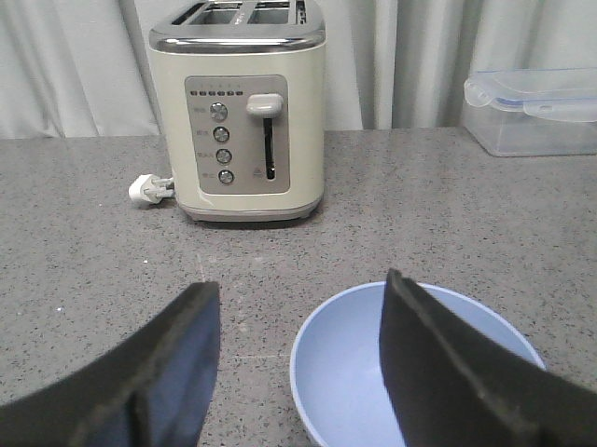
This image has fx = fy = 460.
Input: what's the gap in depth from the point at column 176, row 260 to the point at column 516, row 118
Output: ~5.1 inches.
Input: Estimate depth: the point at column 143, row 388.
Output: ~2.8 inches.
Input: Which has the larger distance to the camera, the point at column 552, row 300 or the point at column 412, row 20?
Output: The point at column 412, row 20.
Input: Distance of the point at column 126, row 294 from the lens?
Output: ~14.8 inches.
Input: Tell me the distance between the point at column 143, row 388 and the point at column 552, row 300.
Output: ~14.5 inches.
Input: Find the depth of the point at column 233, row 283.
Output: ~15.2 inches.
